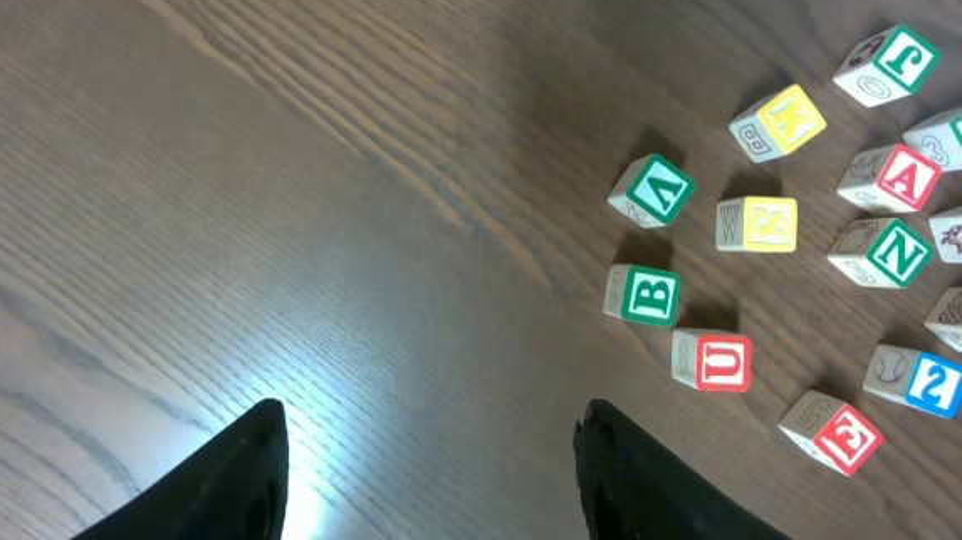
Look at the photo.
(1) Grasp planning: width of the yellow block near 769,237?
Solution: It's about 2.8 centimeters across.
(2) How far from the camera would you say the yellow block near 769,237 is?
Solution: Around 30.1 centimeters.
